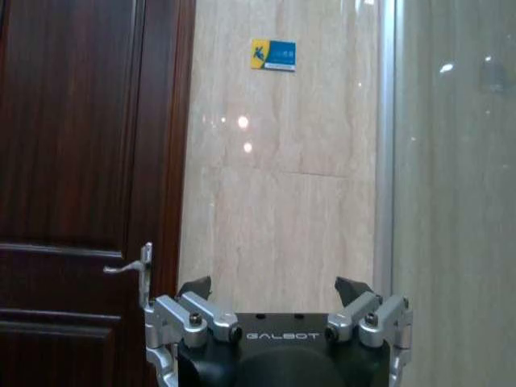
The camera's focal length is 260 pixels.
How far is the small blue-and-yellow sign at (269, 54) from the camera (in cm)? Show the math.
Physical size ≈ 11.9 cm
Edges: (251, 53), (295, 57)
Size in pixels = sqrt((295 - 251)^2 + (57 - 53)^2) = 44 px
Distance = focal length * physical size / size in pixels = 260 * 11.9 / 44 = 70.3 cm
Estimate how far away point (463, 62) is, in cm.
68.1
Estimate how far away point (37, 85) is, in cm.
79.4
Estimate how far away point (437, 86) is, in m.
0.669
